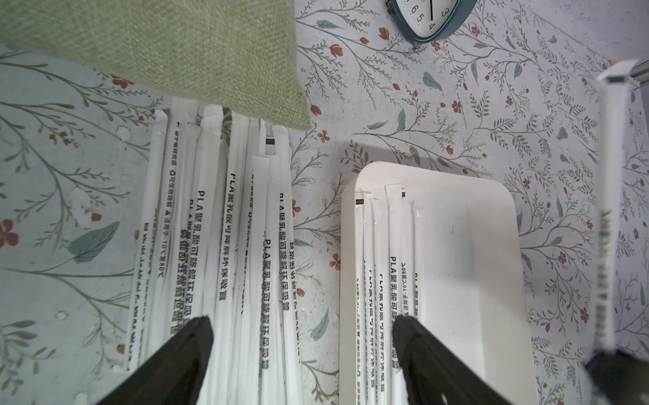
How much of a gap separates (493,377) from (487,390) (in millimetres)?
255

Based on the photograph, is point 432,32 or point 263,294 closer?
point 263,294

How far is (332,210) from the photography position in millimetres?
214

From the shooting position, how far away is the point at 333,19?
243mm

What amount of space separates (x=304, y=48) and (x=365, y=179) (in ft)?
0.458

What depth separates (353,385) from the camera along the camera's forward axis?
0.585 feet

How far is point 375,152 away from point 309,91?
0.087 metres

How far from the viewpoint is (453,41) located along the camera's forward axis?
30.0 cm

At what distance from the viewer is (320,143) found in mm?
218

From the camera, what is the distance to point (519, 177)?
29.8cm

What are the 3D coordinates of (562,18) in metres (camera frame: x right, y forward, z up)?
(0.458, 0.408, 0.307)

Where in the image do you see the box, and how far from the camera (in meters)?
[466, 245], 0.248 meters

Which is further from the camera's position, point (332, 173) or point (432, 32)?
point (432, 32)

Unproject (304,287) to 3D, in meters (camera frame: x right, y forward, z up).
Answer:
(-0.004, 0.196, -0.070)

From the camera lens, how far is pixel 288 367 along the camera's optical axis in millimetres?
176

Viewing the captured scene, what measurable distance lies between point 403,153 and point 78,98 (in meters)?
0.282

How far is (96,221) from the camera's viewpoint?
157 millimetres

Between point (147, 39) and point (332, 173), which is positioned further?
point (332, 173)
